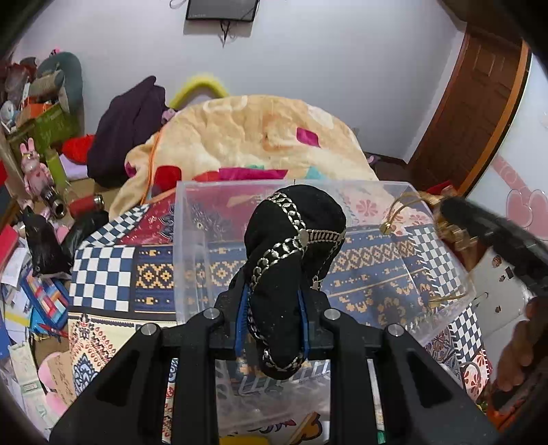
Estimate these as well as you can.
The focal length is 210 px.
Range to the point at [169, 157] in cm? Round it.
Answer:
48
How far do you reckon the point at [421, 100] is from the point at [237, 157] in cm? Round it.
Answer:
207
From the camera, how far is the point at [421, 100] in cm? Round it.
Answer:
145
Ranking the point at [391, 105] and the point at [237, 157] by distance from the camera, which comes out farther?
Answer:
point at [391, 105]
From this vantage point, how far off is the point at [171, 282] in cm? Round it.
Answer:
17
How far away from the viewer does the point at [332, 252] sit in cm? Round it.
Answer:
12
